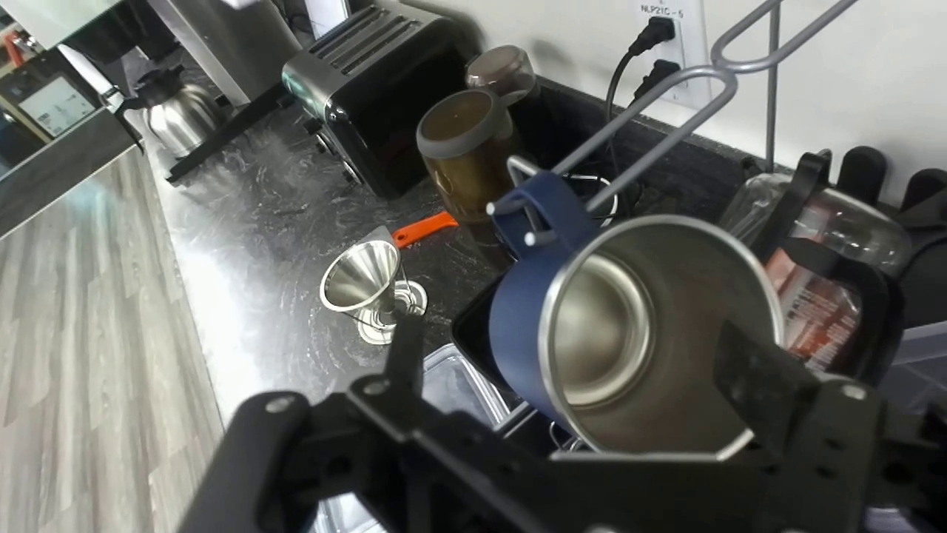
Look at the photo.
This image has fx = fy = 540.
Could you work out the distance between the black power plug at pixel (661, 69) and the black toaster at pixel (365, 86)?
16.2 inches
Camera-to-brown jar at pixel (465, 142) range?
20.2 inches
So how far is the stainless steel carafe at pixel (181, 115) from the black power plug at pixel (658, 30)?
44.9 inches
